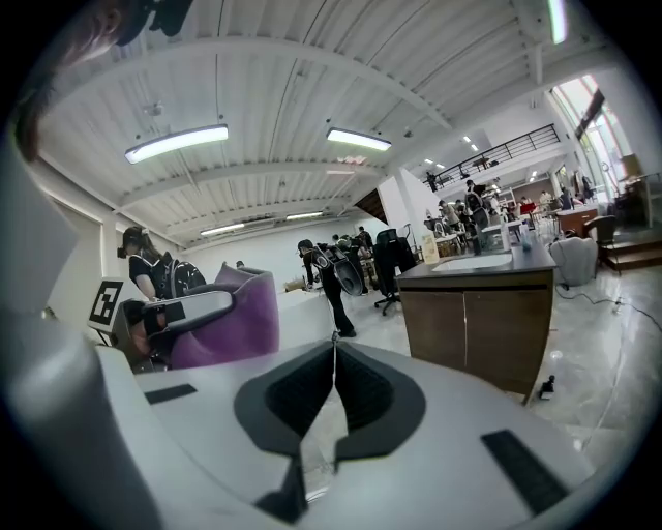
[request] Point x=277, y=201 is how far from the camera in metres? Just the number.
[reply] 4.00
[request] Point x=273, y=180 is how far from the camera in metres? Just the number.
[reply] 2.98
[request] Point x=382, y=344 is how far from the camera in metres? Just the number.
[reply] 1.51
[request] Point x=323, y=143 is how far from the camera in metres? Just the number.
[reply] 2.30
